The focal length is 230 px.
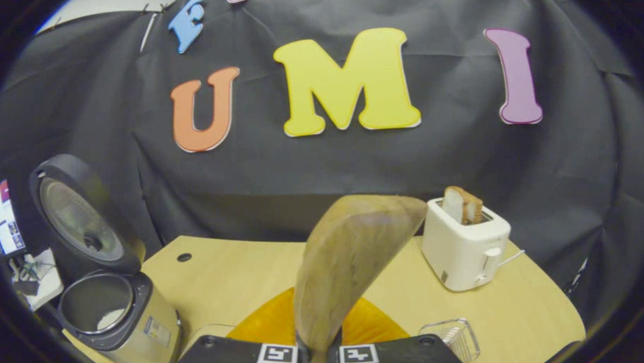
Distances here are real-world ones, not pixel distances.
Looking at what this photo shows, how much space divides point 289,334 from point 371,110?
566mm

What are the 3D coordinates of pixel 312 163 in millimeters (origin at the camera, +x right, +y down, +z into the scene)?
(-25, -57, 633)

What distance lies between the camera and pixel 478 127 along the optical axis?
1.557 feet

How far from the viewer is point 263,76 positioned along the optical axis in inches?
24.47

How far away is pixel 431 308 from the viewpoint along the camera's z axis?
1.130 feet

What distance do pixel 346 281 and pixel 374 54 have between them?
0.61 meters

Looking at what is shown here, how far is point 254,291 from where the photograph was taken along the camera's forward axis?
0.47 meters

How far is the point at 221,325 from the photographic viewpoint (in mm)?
354

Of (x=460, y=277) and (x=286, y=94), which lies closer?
(x=460, y=277)

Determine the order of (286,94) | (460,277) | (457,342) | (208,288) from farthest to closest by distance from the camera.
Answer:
(286,94) > (208,288) > (460,277) > (457,342)

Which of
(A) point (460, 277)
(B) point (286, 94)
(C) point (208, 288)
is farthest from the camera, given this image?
(B) point (286, 94)

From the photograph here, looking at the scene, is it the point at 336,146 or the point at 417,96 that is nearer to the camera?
the point at 417,96

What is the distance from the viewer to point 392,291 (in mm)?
417

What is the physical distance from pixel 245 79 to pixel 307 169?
1.250 feet

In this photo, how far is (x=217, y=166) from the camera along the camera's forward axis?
726 mm

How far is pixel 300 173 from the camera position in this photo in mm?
649

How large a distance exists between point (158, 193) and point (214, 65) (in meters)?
0.66

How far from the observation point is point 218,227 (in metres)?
0.80

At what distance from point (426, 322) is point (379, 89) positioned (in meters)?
0.58

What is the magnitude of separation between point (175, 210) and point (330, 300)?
1011 mm

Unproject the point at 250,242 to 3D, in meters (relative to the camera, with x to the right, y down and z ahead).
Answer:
(-0.238, 0.227, 0.725)

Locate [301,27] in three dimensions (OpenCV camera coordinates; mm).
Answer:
(-55, -519, 547)
